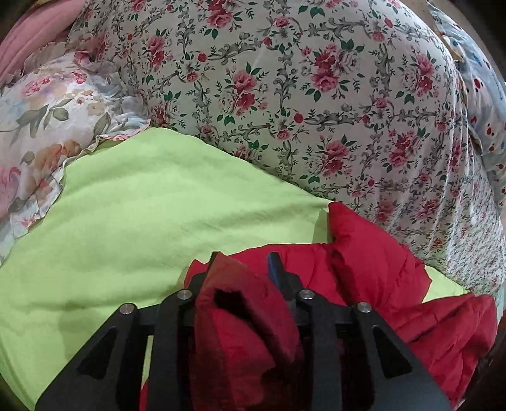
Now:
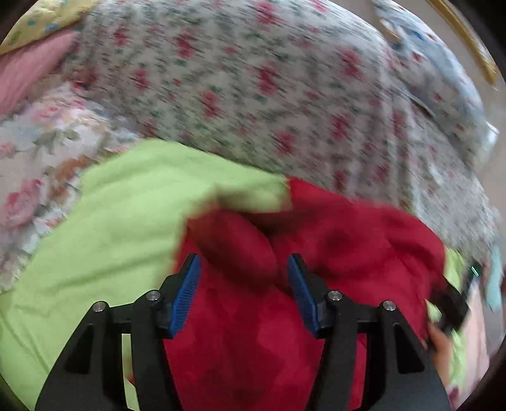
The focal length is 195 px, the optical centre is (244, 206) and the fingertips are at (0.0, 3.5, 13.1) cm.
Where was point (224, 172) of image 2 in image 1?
[249, 184]
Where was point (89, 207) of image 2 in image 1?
[70, 209]
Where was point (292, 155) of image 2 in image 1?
[339, 174]
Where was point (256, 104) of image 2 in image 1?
[306, 99]
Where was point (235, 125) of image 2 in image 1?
[273, 122]
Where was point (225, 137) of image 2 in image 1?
[256, 137]
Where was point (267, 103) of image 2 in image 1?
[321, 100]
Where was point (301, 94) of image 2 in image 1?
[365, 98]
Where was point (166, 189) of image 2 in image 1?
[170, 199]
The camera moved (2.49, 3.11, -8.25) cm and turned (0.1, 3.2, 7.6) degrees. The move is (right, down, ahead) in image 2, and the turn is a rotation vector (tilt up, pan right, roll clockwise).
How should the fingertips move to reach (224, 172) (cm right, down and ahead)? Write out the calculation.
In image 1: (249, 184)
Lens distortion: small
Without the rotation = (249, 184) rotated by (-0.1, -3.2, -7.6) degrees = (235, 185)
Parallax in y = 185 - 172 = 13 px
Pixels from centre = 185 - 206 = -21 px
Depth = (focal length * move down - pixels from centre * move ahead) / parallax = (195 * 3.11 - (-21) * (-8.25)) / 13 = (606.45 - 173.25) / 13 = 433.2 / 13 = 33.3 cm
Right of the camera ~ -3.3 cm
Down from the camera ~ -6.0 cm
Offset = (right, down, depth) - fingertips = (-3.3, -6.0, 33.3) - (0.0, 3.5, 13.1) = (-3.3, -9.5, 20.2) cm
Between the fingers? no
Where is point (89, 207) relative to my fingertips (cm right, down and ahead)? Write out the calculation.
In image 1: (70, 209)
Lens distortion: too large to triangulate
Estimated depth ~ 23.4 cm
Right of the camera ~ -24.2 cm
Down from the camera ~ 0.1 cm
Offset = (right, down, depth) - fingertips = (-24.2, 0.1, 23.4) - (0.0, 3.5, 13.1) = (-24.2, -3.4, 10.3) cm
Between the fingers? no
